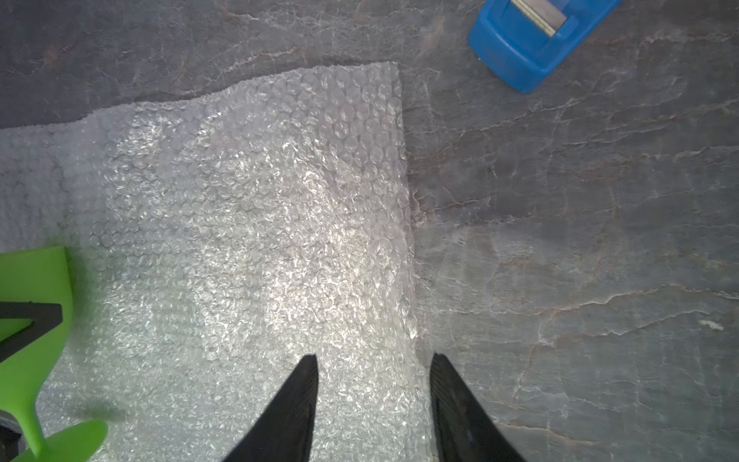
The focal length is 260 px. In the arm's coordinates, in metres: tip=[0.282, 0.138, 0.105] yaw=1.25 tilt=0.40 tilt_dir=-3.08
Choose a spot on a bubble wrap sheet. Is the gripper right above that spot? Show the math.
Bubble wrap sheet: at (224, 207)
Spot straight below the gripper: (393, 285)
Gap right in the image ≈ -0.132 m
Gap up in the image ≈ 0.052 m
Image right, in the arm's axes = (cos(yaw), sin(yaw)) = (cos(1.25), sin(1.25)) = (0.315, 0.949)
Image up, in the arm's axes = (-sin(yaw), cos(yaw)) = (-0.949, 0.315)
Move = gap right × image right + gap up × image up = -0.132 × (0.315, 0.949) + 0.052 × (-0.949, 0.315) = (-0.091, -0.109) m
Target = tip + move = (0.282, 0.138) + (-0.091, -0.109) = (0.191, 0.029) m
Length of the move = √((-0.091)² + (-0.109)²) = 0.142 m
Lined up (within 0.02 m)? 0.142 ≥ 0.02, so no
